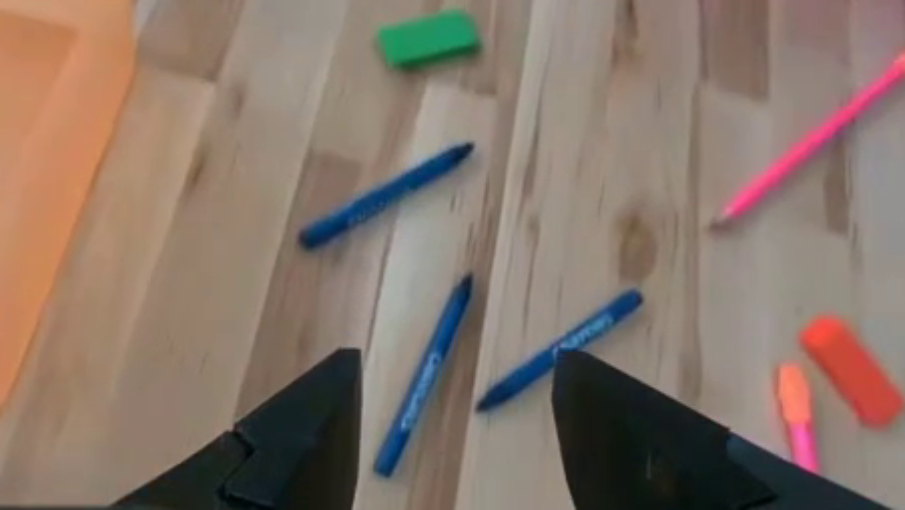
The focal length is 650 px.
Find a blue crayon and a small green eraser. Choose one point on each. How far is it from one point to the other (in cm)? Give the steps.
Blue crayon: at (627, 304), depth ≈ 27.9 cm
Small green eraser: at (434, 39), depth ≈ 30.3 cm
Offset across the image ≈ 14.7 cm
Depth offset = 30.3 - 27.9 = 2.4 cm
Straight-line distance = √(offset across the image² + depth offset²) = √(14.7² + 2.4²) = 14.9 cm
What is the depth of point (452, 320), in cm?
26.4
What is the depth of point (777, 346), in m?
0.29
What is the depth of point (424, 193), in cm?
28.3
